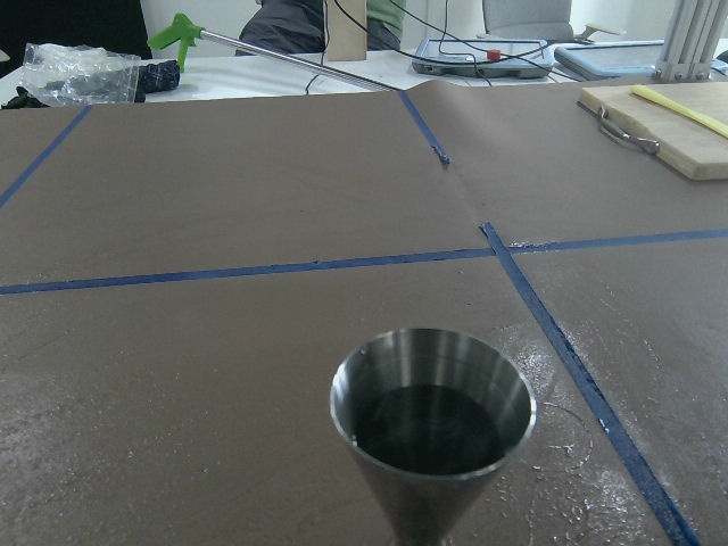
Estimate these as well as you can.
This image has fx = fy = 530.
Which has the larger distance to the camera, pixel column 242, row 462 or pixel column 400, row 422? Pixel column 242, row 462
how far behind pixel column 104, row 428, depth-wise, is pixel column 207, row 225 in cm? 16.1 cm
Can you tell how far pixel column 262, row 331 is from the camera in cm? 31.8 cm
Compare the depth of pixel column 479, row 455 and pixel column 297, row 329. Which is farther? Pixel column 297, row 329
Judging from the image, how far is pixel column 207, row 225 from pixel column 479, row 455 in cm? 33.3 cm
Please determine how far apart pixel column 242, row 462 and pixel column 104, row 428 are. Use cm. 7.5 cm
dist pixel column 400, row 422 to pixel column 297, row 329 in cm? 17.5 cm
